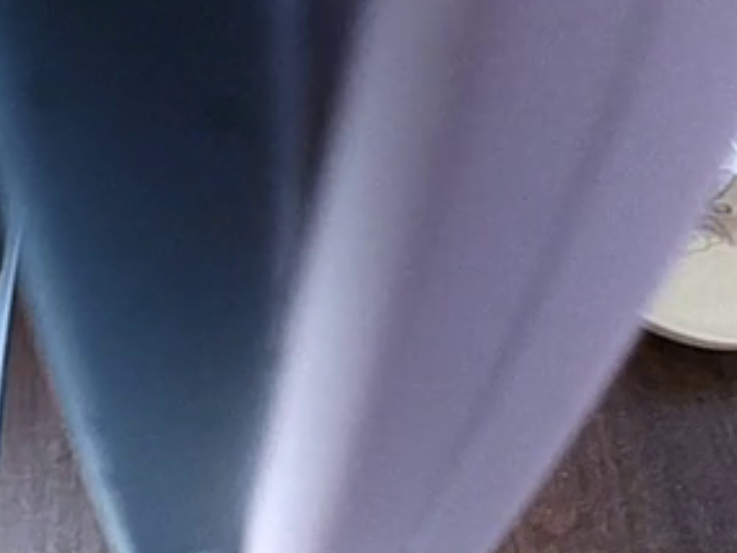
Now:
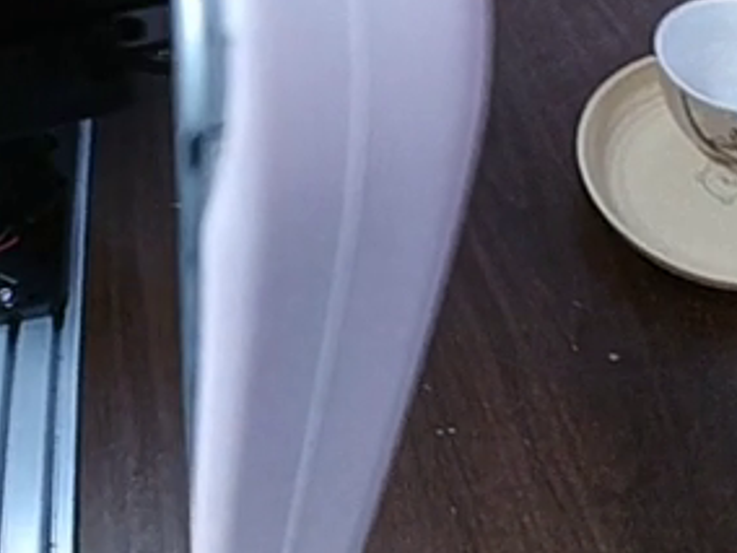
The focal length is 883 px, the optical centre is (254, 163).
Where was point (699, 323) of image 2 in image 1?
[649, 372]
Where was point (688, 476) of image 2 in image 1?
[628, 525]
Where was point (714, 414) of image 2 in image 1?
[658, 465]
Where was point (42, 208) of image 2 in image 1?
out of view
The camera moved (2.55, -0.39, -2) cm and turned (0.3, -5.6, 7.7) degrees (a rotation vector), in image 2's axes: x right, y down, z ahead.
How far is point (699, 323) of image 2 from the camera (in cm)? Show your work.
In image 1: (649, 372)
Lens distortion: too large to triangulate
Depth ≈ 42.1 cm
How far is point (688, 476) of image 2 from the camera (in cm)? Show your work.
In image 1: (628, 525)
Lens distortion: too large to triangulate
Depth ≈ 36.3 cm
